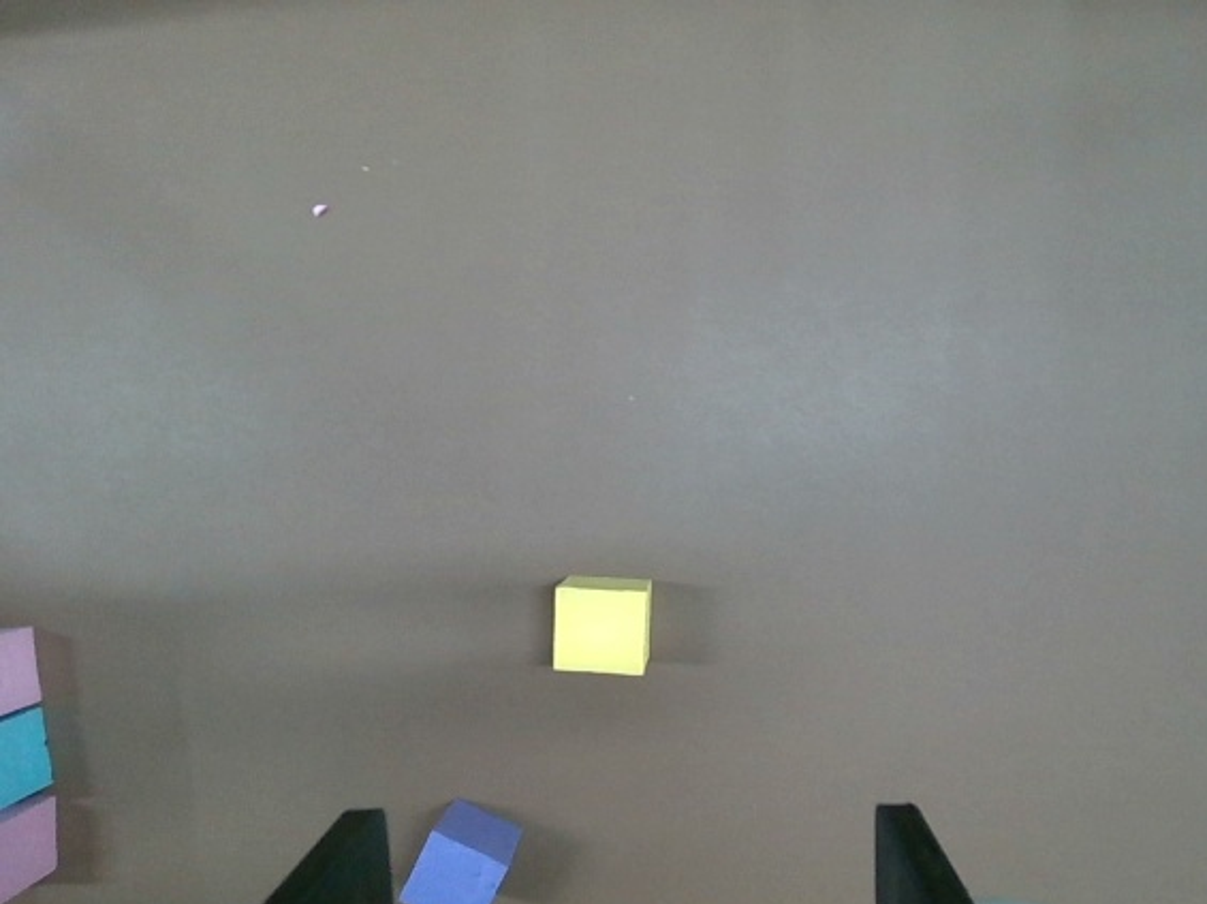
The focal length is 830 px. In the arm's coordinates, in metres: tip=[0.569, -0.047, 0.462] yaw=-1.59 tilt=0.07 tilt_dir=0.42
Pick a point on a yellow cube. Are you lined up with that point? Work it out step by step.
Yellow cube: at (601, 610)
Where the gripper would land: (686, 561)
Offset right in the picture ≈ -0.058 m
Offset up in the picture ≈ -0.027 m
Picture right, in the arm's axes = (cos(yaw), sin(yaw)) = (cos(-1.59), sin(-1.59)) = (-0.019, -1.000)
Picture up, in the arm's axes = (-sin(yaw), cos(yaw)) = (1.000, -0.019)
Move = offset right * picture right + offset up * picture up = -0.058 * (-0.019, -1.000) + (-0.027) * (1.000, -0.019) = (-0.026, 0.059) m
New position = tip + move = (0.569, -0.047) + (-0.026, 0.059) = (0.543, 0.012) m
Distance to move = sqrt((-0.026)^2 + 0.059^2) = 0.064 m
Lined up (within 0.02 m)? 0.064 >= 0.02, so no
